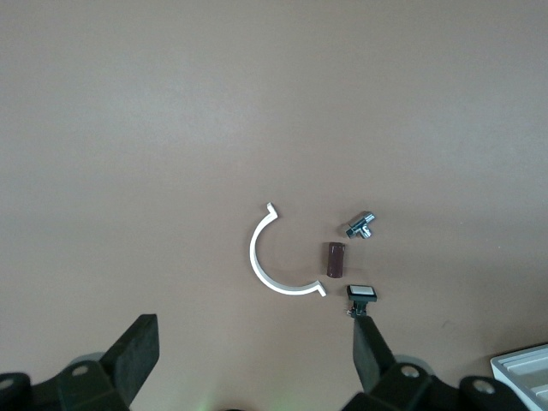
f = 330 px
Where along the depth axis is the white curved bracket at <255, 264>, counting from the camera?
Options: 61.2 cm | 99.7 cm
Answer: 61.2 cm
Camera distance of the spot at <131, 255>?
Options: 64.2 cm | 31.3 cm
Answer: 64.2 cm
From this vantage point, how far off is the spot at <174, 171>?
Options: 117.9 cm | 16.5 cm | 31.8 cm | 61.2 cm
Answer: 61.2 cm
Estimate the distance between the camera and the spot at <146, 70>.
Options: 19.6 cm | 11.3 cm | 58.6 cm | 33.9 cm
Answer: 58.6 cm
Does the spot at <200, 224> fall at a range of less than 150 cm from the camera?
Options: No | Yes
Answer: Yes
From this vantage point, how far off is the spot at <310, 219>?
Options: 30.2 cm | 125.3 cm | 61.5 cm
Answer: 61.5 cm
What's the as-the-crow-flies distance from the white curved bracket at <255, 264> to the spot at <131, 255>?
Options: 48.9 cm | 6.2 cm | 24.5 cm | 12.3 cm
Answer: 24.5 cm
